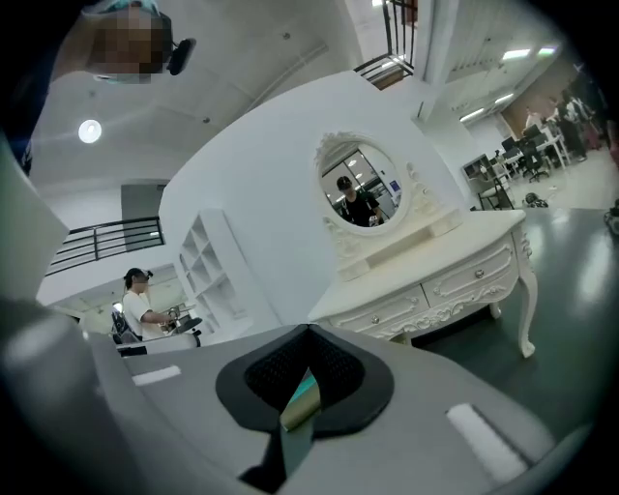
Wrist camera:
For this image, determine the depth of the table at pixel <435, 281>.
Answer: 16.0 inches.
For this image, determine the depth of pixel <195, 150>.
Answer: 119.9 inches.
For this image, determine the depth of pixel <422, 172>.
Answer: 25.0 inches.
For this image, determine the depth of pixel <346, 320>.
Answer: 21.4 inches.
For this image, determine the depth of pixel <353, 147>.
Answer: 30.8 inches.
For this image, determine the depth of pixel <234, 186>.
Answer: 47.9 inches.
